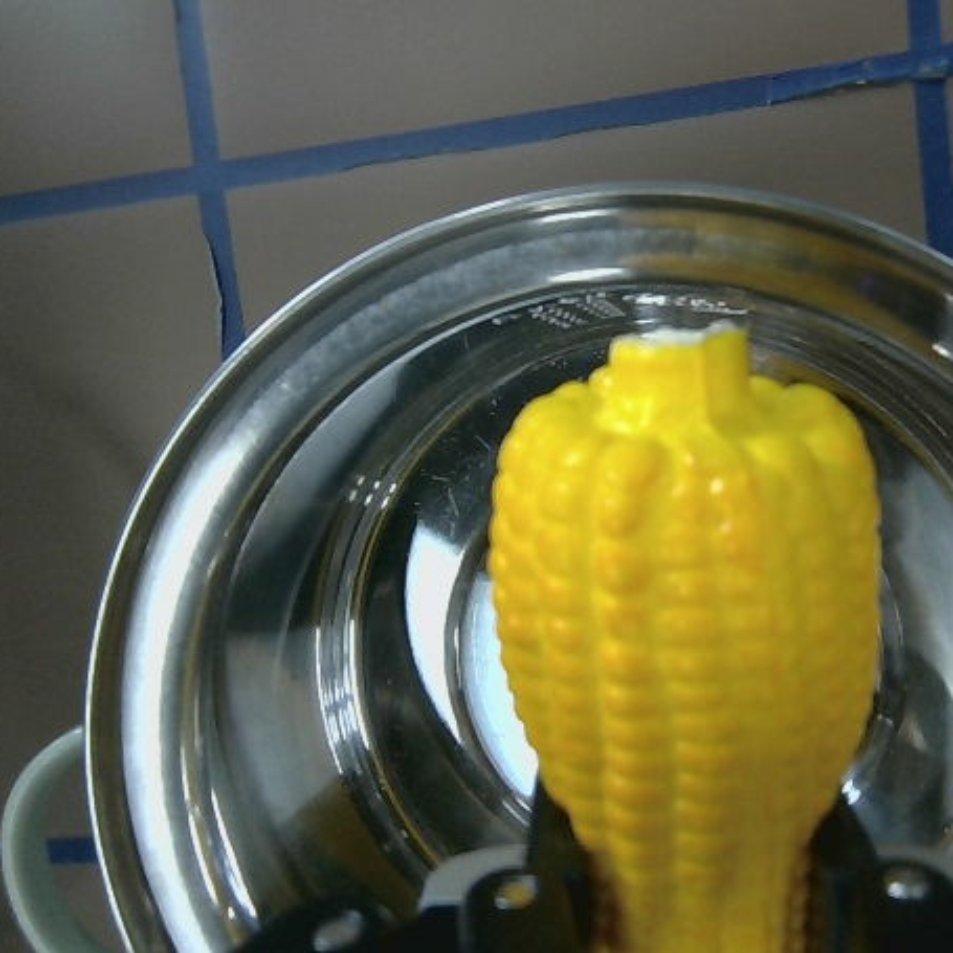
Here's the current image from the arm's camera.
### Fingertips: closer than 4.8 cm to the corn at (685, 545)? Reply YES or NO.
NO.

